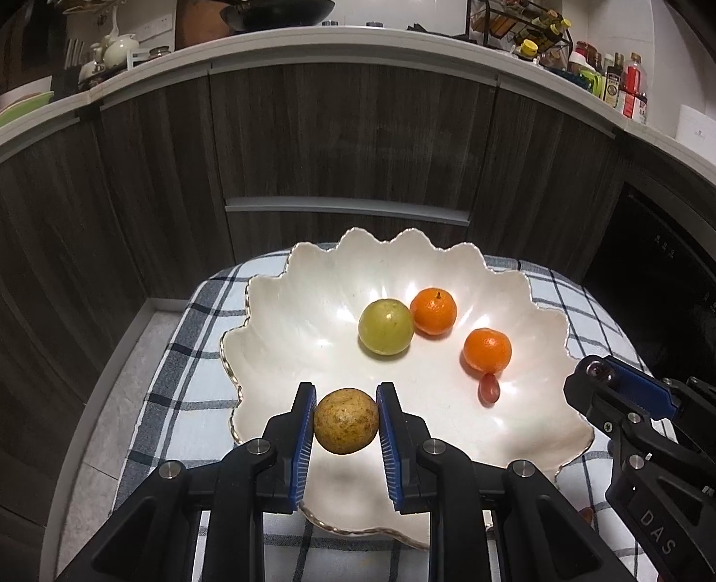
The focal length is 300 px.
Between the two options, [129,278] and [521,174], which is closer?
[521,174]

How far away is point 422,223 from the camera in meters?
0.679

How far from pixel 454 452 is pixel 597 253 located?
862 mm

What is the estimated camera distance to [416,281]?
31.4cm

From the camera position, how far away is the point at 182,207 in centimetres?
65.3

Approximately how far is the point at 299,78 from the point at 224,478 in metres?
0.633

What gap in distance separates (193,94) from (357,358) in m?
0.641

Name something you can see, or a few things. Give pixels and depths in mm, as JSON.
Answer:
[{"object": "speckled yellow-brown fruit", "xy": [346, 420], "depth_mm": 98}, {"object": "white scalloped bowl", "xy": [296, 324], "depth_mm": 254}, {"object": "green fruit", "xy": [385, 327], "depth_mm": 239}, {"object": "small red fruit", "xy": [489, 388], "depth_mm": 223}]

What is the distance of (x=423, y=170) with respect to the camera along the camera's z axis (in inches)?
23.71

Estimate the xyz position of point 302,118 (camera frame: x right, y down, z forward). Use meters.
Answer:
(-0.108, -0.356, 0.533)

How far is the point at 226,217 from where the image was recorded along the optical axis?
2.225 feet

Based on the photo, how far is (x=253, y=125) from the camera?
21.09 inches

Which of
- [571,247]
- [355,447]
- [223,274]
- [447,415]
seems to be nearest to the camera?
[355,447]

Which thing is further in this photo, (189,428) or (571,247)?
(571,247)

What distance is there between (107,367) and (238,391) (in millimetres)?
844

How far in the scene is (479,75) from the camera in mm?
448

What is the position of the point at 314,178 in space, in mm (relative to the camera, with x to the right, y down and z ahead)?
(-94, -249, 622)

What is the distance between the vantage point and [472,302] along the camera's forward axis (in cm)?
29.8
